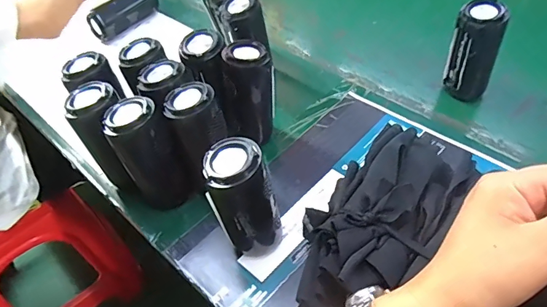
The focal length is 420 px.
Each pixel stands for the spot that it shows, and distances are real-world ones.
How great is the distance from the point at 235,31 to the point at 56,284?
44.60 inches

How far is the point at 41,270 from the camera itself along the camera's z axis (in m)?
1.295

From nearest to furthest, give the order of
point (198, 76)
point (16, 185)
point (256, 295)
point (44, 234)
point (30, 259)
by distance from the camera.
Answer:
point (256, 295) → point (198, 76) → point (16, 185) → point (44, 234) → point (30, 259)

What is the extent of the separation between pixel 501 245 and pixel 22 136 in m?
0.943

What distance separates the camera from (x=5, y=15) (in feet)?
2.149

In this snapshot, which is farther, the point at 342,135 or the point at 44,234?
the point at 44,234

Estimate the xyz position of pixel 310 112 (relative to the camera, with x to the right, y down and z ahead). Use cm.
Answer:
(5.6, -6.3, 63.8)

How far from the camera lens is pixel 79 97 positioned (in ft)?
1.569

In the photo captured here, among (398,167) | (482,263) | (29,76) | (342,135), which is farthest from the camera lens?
(29,76)

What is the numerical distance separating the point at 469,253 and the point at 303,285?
0.200 m

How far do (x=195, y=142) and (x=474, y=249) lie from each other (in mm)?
331

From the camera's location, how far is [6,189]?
2.773 ft

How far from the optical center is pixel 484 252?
0.232 metres

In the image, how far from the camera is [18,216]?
2.882 ft

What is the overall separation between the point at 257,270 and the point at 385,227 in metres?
0.161

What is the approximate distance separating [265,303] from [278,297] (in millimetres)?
15

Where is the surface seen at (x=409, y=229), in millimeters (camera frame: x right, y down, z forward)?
(127, 71, 389)

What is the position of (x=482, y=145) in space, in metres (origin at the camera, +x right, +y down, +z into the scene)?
(0.286, -0.011, 0.570)

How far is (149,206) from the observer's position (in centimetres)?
53.6

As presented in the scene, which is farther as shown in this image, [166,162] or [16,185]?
[16,185]

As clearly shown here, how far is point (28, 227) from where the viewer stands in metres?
0.921

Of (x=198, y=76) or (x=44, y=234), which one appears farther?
(x=44, y=234)

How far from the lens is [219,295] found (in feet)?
1.502
